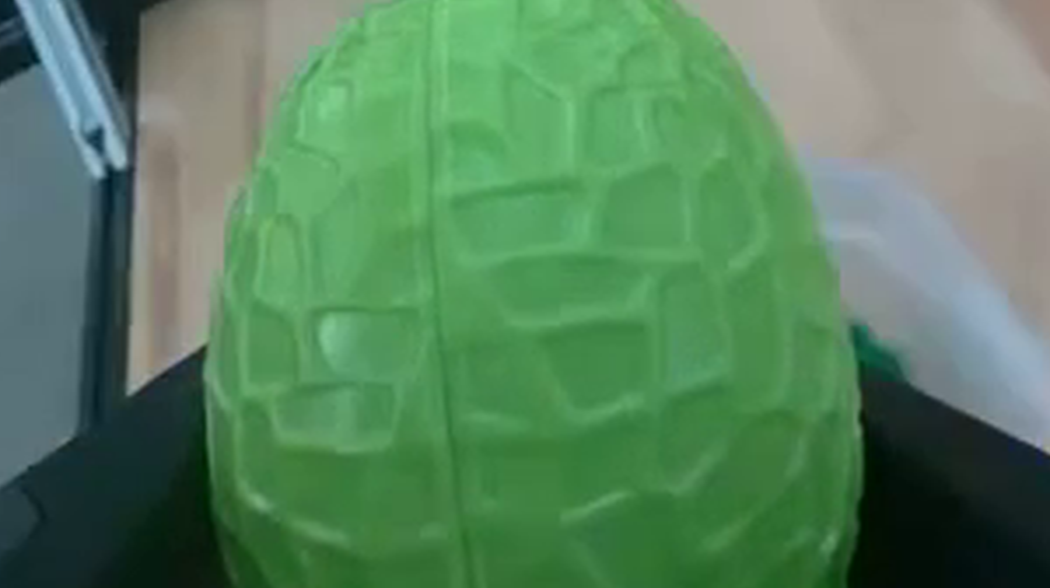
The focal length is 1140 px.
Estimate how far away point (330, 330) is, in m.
0.072
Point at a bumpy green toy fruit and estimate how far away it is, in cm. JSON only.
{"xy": [537, 383], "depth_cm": 6.9}
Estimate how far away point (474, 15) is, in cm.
7.8
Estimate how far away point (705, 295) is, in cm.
7.2
